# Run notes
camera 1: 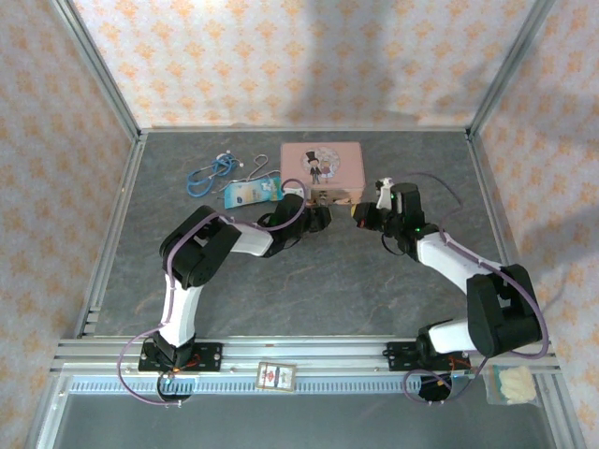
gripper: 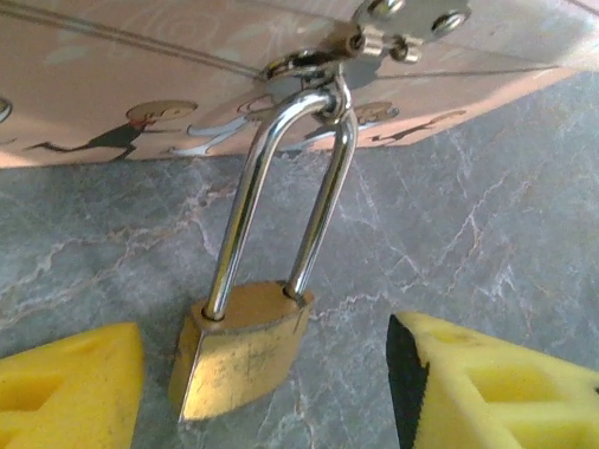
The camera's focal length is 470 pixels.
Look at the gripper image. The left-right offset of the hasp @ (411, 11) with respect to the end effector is 0.020 m right.
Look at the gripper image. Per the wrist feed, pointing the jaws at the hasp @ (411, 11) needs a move up.
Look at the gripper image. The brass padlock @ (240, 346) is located 0.006 m from the end effector's fingertips.
